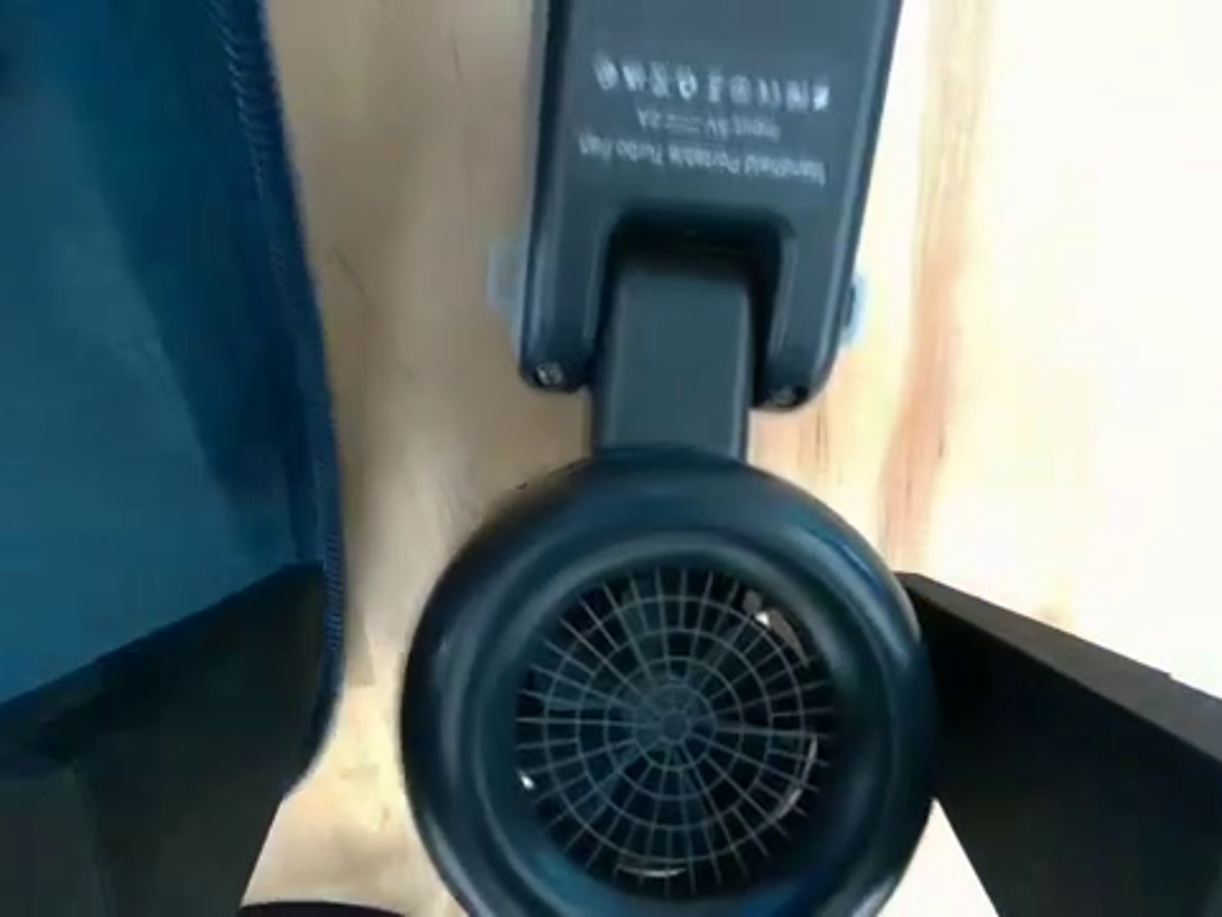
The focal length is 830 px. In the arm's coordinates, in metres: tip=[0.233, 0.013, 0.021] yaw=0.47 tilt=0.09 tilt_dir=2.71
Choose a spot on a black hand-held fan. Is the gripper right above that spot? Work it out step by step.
Black hand-held fan: at (668, 689)
Going straight down, the gripper lands at: (610, 610)
Error right in the picture ≈ 0.005 m
Error up in the picture ≈ 0.005 m (measured parallel to the ground, though from here the point appears below the landing spot)
Picture right, in the arm's axes = (cos(yaw), sin(yaw)) = (cos(0.47), sin(0.47)) = (0.892, 0.453)
Picture up, in the arm's axes = (-sin(yaw), cos(yaw)) = (-0.453, 0.892)
Move = error right × picture right + error up × picture up = 0.005 × (0.892, 0.453) + 0.005 × (-0.453, 0.892) = (0.002, 0.007) m
New position = tip + move = (0.233, 0.013) + (0.002, 0.007) = (0.235, 0.020) m
Length of the move = √(0.002² + 0.007²) = 0.007 m
Lined up (within 0.02 m)? 0.007 < 0.02, so yes
